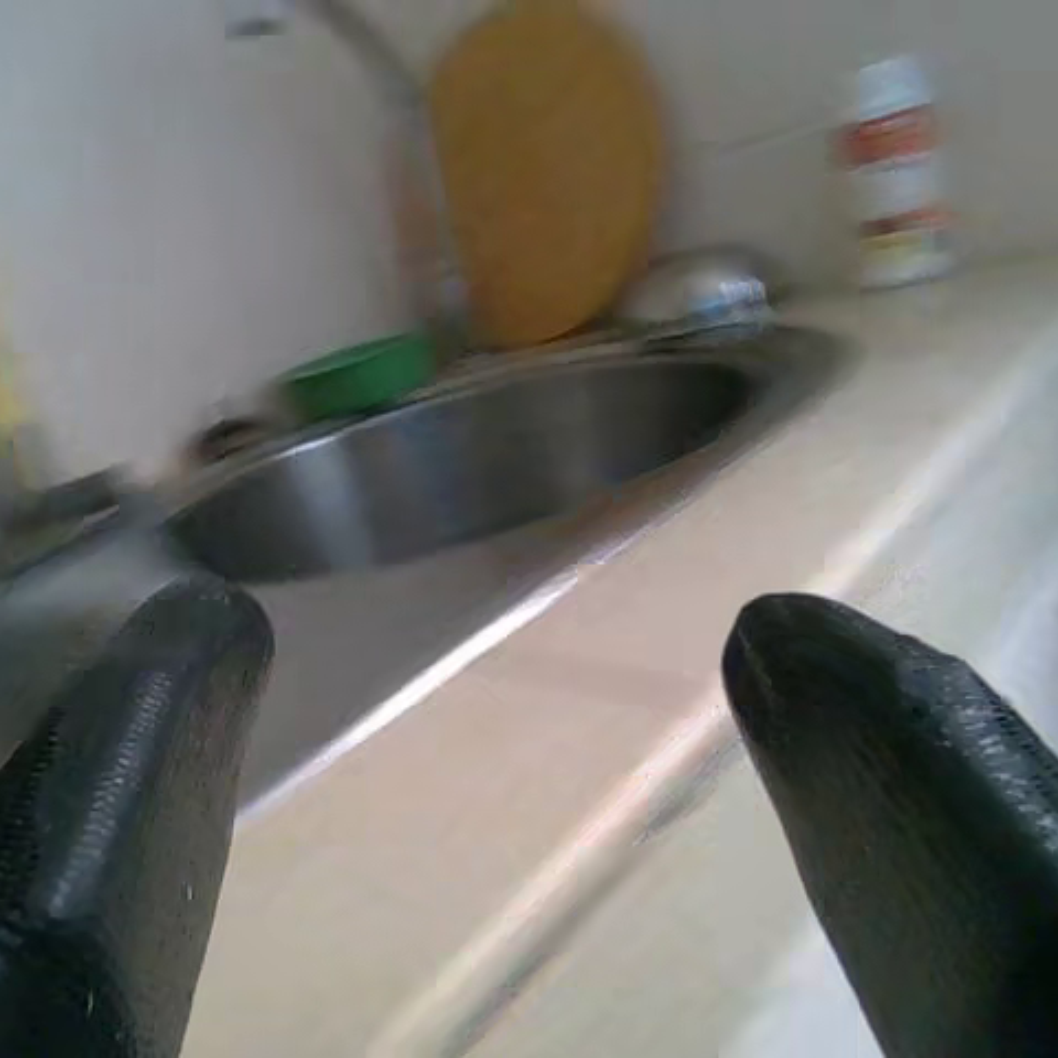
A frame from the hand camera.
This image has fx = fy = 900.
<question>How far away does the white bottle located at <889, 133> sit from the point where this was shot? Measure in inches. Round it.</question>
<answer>It's 21 in away.</answer>
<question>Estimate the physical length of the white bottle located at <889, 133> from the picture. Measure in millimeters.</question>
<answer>Probably 130 mm.</answer>
